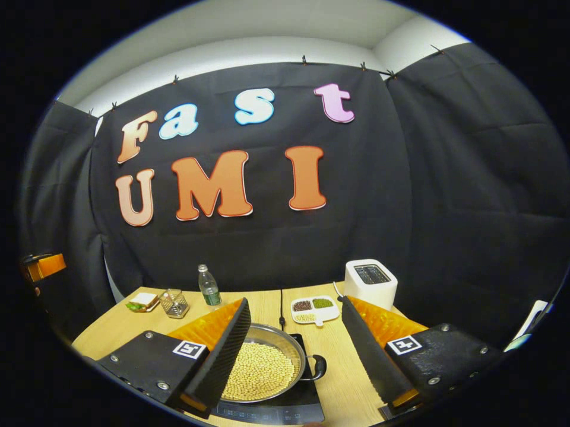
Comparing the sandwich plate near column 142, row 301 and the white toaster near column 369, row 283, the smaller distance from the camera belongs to the white toaster.
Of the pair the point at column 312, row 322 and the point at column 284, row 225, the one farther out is the point at column 284, row 225.
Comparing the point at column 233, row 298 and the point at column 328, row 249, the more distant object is the point at column 328, row 249.
